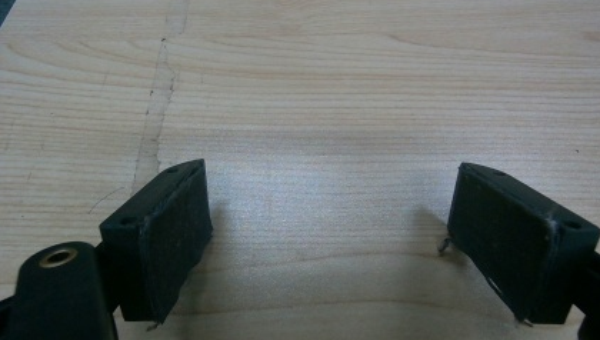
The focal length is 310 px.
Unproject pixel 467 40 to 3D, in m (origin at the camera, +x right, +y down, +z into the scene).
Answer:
(0.100, -0.077, 0.183)

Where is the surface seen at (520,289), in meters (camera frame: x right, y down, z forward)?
(0.053, 0.029, 0.074)

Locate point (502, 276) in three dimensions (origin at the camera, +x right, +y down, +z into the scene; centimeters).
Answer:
(5.3, 2.8, 8.0)

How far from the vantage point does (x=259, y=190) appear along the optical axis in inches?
5.64

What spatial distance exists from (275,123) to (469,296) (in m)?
0.12

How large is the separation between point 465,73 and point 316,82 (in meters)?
0.08

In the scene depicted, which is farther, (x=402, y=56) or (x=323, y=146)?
(x=402, y=56)

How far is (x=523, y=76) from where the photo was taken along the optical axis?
6.77 inches

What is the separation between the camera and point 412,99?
0.541ft

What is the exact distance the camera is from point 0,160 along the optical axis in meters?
0.15

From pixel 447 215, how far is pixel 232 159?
0.338 ft

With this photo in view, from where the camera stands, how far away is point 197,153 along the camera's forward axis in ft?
0.49

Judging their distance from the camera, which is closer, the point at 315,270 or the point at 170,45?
the point at 315,270

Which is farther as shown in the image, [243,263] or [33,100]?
[33,100]

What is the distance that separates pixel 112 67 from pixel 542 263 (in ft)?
0.67

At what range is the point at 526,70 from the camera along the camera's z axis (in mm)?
174

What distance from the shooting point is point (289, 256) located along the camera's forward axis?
131mm

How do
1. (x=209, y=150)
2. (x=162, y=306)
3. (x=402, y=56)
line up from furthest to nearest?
(x=402, y=56) → (x=209, y=150) → (x=162, y=306)

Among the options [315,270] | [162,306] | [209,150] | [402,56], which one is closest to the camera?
[162,306]

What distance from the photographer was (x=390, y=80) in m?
0.17

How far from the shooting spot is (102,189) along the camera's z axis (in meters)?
0.14

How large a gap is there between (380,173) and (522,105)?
9.0cm

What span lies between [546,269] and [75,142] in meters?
0.19
